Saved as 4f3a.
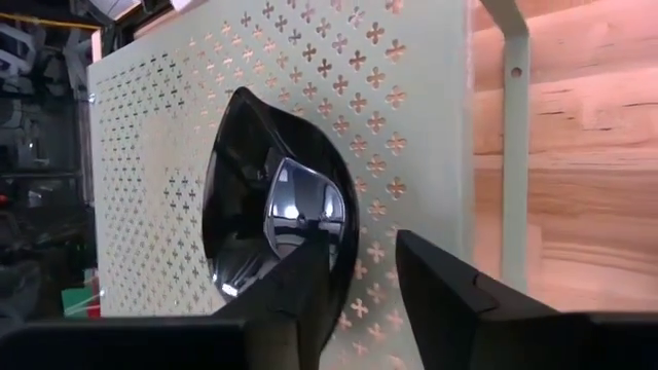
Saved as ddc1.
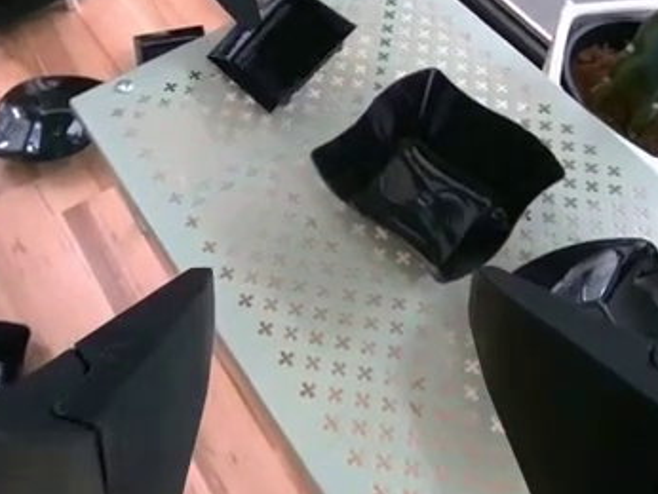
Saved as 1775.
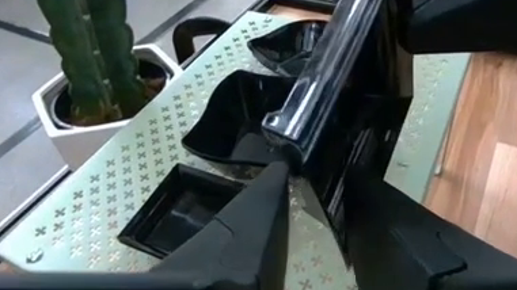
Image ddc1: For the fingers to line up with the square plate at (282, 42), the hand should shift 1.7 centimetres to the left.
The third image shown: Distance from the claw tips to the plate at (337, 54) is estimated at 3.3 centimetres.
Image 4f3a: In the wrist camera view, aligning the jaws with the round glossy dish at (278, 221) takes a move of 3.0 centimetres to the left and 0.5 centimetres up.
